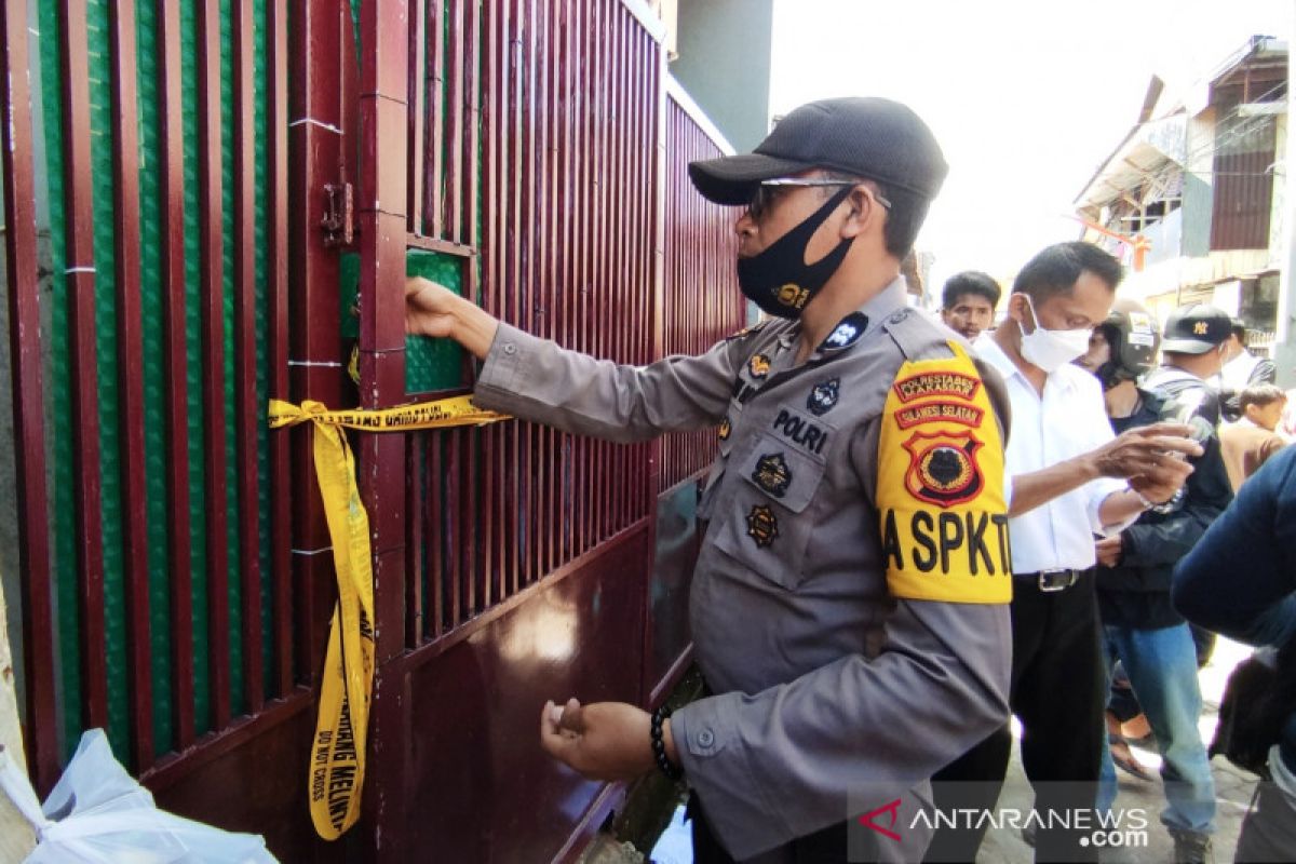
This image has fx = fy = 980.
How far back from the lens is the black face mask at 791,267?
1. 208.6 cm
2. 419.2 cm
3. 103.9 cm
3.
Could you estimate how far the dark sunglasses at 779,183 is from the camera?
1. 102.5 cm
2. 223.2 cm
3. 485.7 cm
1.
How far off is the yellow police tape at 351,595 from whoever took this picture?
1. 103.5 cm
2. 69.8 cm
3. 31.8 cm
4. 47.1 cm
1.
depth of the black baseball cap at 834,148
1. 99.6 cm
2. 56.0 cm
3. 176.9 cm
4. 31.5 cm
1.
Find the depth of the point at 353,242.
1. 101.7 cm
2. 51.7 cm
1.
How far would I have to move to get from the black baseball cap at 834,148 to the yellow police tape at 351,595 in a straight line?
1. 34.8 cm
2. 68.1 cm
2.
